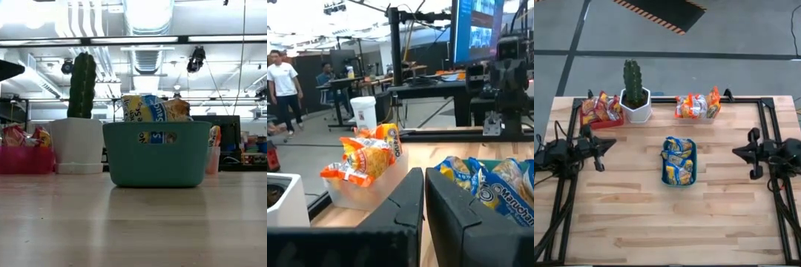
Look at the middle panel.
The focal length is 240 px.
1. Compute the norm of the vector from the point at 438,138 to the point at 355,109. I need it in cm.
Approximately 382.6 centimetres
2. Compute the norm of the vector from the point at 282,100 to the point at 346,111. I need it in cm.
Approximately 126.2 centimetres
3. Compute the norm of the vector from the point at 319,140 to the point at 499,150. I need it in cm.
Approximately 405.5 centimetres
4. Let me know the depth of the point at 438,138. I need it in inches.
Approximately 30.9 inches
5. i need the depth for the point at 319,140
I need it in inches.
Approximately 170.1 inches
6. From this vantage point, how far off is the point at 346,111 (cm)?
Approximately 518.1 centimetres
